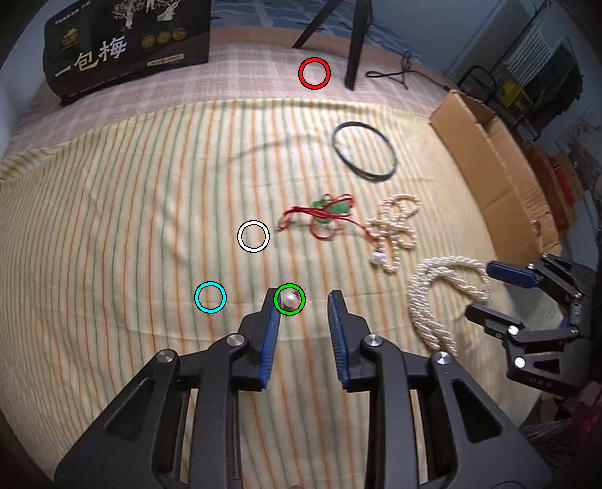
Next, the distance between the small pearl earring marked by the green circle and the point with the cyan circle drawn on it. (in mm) 47 millimetres.
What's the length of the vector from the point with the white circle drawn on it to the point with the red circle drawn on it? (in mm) 235 millimetres.
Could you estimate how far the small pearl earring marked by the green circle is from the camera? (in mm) 134 millimetres.
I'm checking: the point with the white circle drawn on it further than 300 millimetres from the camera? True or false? False.
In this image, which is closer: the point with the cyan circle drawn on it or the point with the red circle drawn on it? The point with the cyan circle drawn on it.
